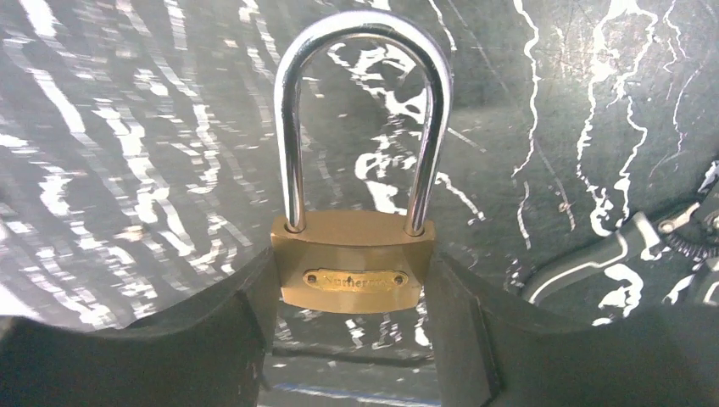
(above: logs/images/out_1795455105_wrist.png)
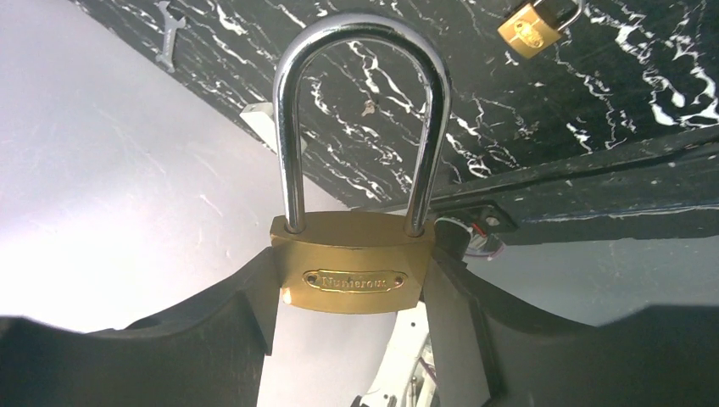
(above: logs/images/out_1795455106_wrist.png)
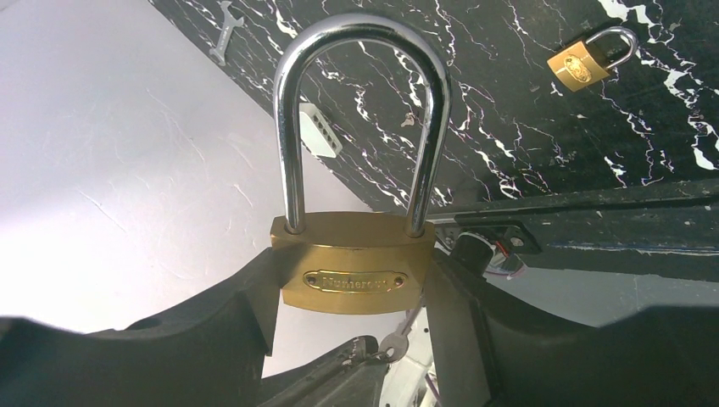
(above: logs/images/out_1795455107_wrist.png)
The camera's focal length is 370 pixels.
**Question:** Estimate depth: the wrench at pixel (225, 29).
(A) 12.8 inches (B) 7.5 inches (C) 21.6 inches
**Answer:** (C)

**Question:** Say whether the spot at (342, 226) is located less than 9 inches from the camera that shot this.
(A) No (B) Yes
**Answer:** (B)

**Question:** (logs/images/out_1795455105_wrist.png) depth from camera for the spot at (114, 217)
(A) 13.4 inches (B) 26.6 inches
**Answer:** (A)

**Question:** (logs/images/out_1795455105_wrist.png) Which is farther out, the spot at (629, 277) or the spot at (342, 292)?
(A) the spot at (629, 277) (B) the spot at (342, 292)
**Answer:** (A)

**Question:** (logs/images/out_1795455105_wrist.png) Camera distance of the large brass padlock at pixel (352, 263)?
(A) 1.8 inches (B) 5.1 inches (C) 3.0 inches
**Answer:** (B)

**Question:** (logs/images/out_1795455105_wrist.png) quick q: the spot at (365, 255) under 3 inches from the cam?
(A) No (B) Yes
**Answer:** (A)

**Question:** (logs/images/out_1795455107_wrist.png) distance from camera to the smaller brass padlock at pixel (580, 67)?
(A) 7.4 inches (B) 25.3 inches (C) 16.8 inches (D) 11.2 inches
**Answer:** (D)

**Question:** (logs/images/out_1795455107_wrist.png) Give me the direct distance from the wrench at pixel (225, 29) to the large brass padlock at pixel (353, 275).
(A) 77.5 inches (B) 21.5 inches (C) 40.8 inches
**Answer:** (B)

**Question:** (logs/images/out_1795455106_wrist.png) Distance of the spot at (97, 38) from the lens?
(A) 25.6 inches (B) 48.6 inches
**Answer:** (A)

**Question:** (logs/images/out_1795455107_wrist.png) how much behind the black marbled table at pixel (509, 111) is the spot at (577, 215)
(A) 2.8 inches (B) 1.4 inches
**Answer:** (A)

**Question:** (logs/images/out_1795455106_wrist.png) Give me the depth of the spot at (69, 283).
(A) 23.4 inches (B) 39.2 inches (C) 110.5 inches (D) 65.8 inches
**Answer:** (A)

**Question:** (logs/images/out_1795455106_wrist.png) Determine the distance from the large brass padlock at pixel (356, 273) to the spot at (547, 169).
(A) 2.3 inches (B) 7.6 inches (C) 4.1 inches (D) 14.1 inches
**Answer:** (D)

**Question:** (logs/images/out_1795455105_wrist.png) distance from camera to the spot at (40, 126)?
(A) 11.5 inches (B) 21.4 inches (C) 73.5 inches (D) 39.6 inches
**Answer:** (A)

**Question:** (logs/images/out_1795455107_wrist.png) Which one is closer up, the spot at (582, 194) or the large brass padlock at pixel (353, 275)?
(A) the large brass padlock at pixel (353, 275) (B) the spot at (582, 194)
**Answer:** (A)

